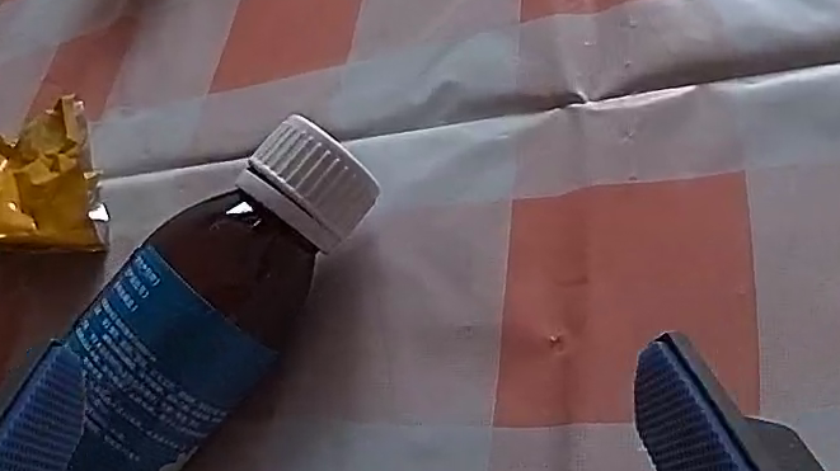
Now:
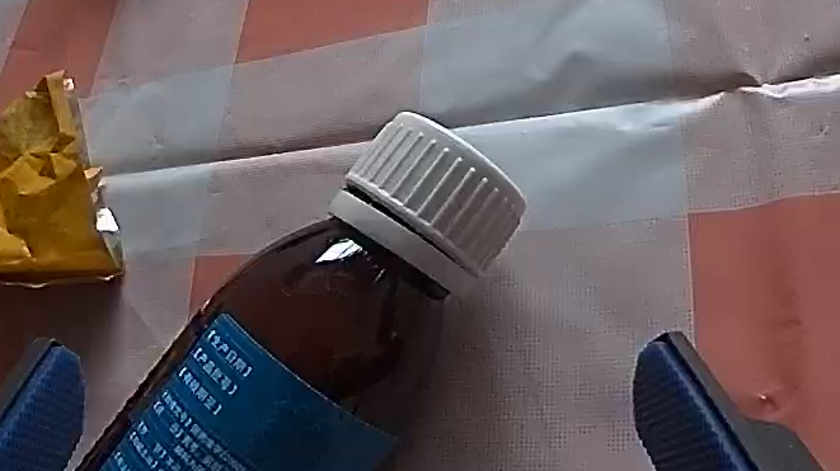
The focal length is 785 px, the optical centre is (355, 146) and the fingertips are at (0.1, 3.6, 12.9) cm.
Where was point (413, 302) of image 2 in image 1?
[288, 252]
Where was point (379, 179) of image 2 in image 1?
[271, 161]
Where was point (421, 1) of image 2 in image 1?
[346, 46]
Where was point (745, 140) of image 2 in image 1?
[566, 143]
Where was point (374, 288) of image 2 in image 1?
[258, 237]
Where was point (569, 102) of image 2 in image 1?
[438, 119]
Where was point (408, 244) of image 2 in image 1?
[288, 209]
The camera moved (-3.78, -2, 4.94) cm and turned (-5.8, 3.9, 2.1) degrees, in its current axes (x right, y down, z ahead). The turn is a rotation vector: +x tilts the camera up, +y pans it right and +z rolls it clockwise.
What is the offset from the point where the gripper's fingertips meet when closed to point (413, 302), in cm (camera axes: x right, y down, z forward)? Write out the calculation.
Same point in image 1: (288, 252)
Lens distortion: small
Without the rotation = (288, 252) rotated by (5.8, -3.9, -2.1) degrees = (237, 176)
Parallax in x = 237 - 413 = -176 px
Pixels from centre = 237 - 355 = -118 px
Depth = (focal length · move right - pixels from centre · move ahead) / parallax = (785 · (-3.78) - (-118) · 4.94) / (-176) = (-2967.3 - (-582.92)) / (-176) = -2384.38 / (-176) = 13.5 cm
Right of the camera = (x - centre x) · depth / focal length = (413 - 355) · 13.5 / 785 = 1.0 cm
Down from the camera = (y - centre y) · depth / focal length = (302 - 146) · 13.5 / 785 = 2.7 cm
Offset = (right, down, depth) - fingertips = (1.0, 2.7, 13.5) - (0.1, 3.6, 12.9) = (0.9, -0.9, 0.6) cm
Between the fingers? maybe
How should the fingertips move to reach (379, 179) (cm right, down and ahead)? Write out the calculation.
Same point in image 1: (271, 161)
Lens distortion: small
Without the rotation = (271, 161) rotated by (5.8, -3.9, -2.1) degrees = (215, 85)
Parallax in x = 215 - 379 = -164 px
Pixels from centre = 215 - 355 = -140 px
Depth = (focal length · move right - pixels from centre · move ahead) / parallax = (785 · (-3.78) - (-140) · 4.94) / (-164) = (-2967.3 - (-691.6)) / (-164) = -2275.7 / (-164) = 13.9 cm
Right of the camera = (x - centre x) · depth / focal length = (379 - 355) · 13.9 / 785 = 0.4 cm
Down from the camera = (y - centre y) · depth / focal length = (179 - 146) · 13.9 / 785 = 0.6 cm
Offset = (right, down, depth) - fingertips = (0.4, 0.6, 13.9) - (0.1, 3.6, 12.9) = (0.3, -3.0, 1.0) cm
Between the fingers? no
